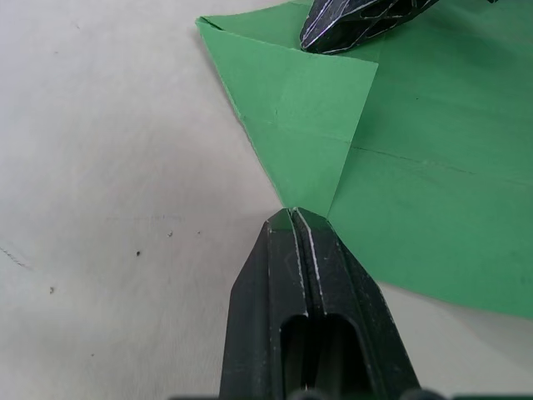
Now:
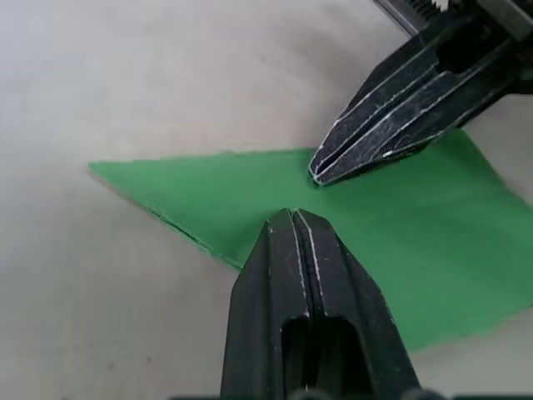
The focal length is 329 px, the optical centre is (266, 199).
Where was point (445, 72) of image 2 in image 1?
out of view
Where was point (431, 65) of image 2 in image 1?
out of view
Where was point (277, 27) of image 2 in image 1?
out of view
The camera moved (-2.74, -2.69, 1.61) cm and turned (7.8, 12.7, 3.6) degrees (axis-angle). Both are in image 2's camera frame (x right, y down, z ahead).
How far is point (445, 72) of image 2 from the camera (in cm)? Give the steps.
Match in image 1: out of view, so can't triangulate
Estimated depth ≈ 10.1 cm
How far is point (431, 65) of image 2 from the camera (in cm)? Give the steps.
Match in image 1: out of view, so can't triangulate
Estimated depth ≈ 10.3 cm
